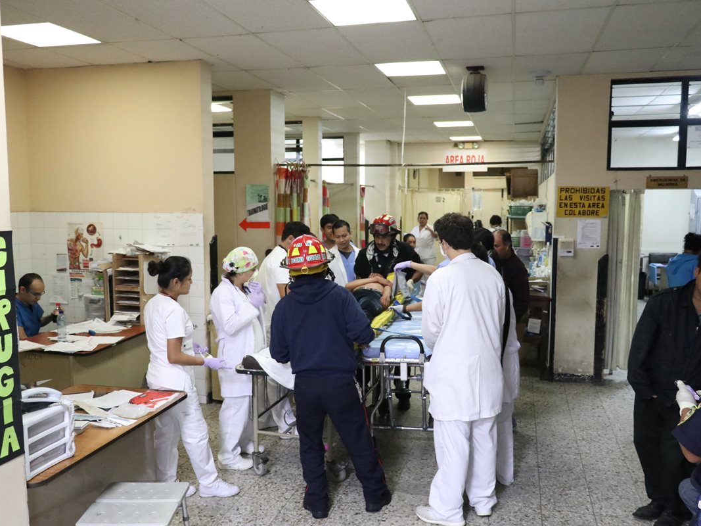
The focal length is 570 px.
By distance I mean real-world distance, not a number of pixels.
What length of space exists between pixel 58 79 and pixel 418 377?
438 cm

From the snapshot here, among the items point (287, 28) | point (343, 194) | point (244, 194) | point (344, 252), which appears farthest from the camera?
point (343, 194)

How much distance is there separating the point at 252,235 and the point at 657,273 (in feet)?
26.7

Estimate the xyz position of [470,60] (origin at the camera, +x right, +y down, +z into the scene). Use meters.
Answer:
(1.08, -1.81, 5.04)

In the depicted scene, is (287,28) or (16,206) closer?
(287,28)

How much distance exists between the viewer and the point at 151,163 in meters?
5.24

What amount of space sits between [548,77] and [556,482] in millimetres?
3838

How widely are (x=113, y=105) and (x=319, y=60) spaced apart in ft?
6.41

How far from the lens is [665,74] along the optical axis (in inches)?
208

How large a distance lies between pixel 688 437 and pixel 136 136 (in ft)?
16.1

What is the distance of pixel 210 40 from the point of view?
4.48m

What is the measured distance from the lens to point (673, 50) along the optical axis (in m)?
4.60

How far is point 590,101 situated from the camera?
544 cm

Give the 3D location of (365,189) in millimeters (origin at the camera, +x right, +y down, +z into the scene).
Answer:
(302, -1450, 11223)

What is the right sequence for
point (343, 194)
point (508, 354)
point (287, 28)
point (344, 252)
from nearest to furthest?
point (508, 354) → point (287, 28) → point (344, 252) → point (343, 194)

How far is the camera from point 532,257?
314 inches

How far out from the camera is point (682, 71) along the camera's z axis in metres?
5.25

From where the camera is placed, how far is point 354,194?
32.6 ft

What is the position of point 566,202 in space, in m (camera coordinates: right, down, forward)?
(2.13, -0.60, 5.53)

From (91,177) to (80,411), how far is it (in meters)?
3.16

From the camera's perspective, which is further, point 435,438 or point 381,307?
point 381,307

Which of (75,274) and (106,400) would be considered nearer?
(106,400)

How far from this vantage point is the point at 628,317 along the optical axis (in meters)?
5.68
